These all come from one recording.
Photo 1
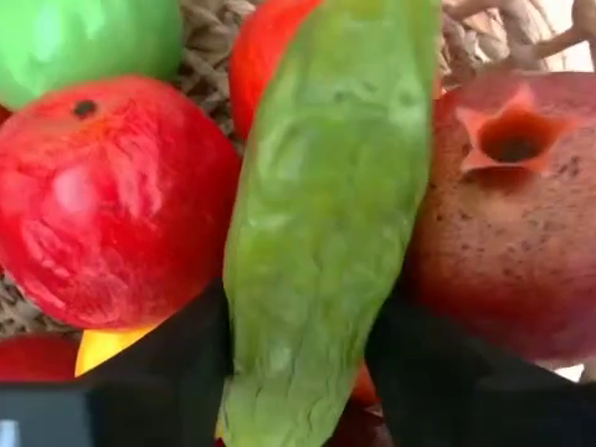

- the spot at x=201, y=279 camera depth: 12.1 cm
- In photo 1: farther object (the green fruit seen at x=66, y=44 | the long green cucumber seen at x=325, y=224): the green fruit
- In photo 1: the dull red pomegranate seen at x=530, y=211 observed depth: 8.1 cm
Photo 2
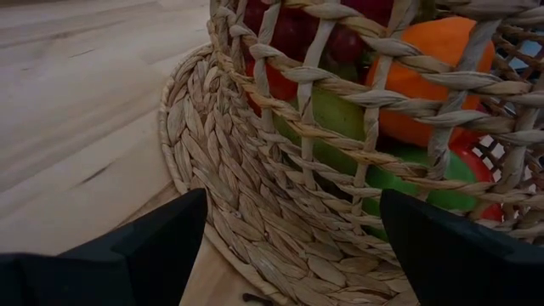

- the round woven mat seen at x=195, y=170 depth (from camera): 22.5 cm
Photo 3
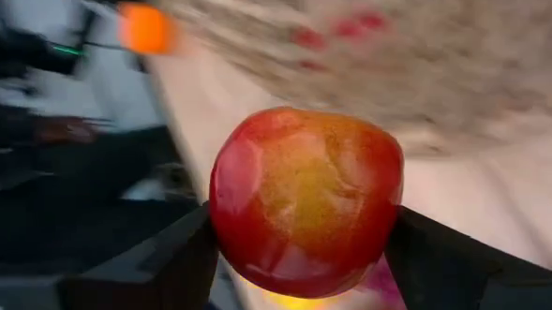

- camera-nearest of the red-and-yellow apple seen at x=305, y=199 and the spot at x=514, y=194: the red-and-yellow apple seen at x=305, y=199
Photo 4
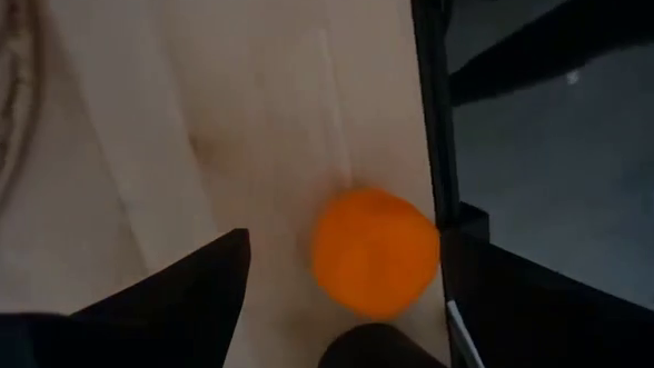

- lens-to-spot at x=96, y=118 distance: 20.7 cm
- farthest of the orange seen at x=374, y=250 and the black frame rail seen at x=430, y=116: the black frame rail
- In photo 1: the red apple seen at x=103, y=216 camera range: 10.1 cm
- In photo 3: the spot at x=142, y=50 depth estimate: 47.9 cm
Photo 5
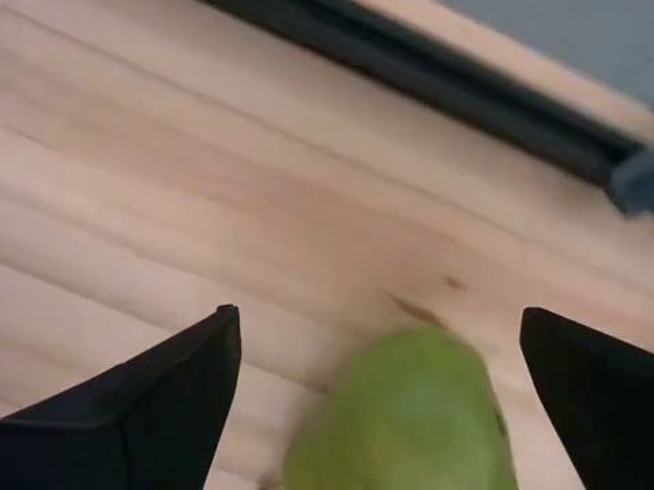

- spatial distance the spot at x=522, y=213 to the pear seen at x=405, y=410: 10.0 cm
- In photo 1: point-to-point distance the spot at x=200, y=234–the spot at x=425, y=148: 6.9 cm
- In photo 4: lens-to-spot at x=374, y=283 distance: 22.5 cm
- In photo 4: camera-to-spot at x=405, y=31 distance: 26.8 cm
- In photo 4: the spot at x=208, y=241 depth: 24.1 cm
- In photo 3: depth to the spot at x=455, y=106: 23.3 cm
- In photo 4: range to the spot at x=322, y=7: 24.5 cm
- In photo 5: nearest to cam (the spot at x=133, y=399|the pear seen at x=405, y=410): the spot at x=133, y=399
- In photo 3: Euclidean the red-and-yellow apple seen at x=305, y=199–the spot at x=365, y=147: 2.3 cm
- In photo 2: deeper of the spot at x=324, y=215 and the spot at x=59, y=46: the spot at x=59, y=46
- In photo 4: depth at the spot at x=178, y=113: 22.3 cm
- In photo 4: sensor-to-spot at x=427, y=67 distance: 26.6 cm
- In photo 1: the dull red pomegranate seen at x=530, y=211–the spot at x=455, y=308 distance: 2.5 cm
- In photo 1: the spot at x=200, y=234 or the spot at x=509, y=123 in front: the spot at x=509, y=123
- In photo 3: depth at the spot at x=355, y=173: 8.1 cm
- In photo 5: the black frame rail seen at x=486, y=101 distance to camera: 17.4 cm
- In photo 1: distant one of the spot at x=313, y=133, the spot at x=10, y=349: the spot at x=10, y=349
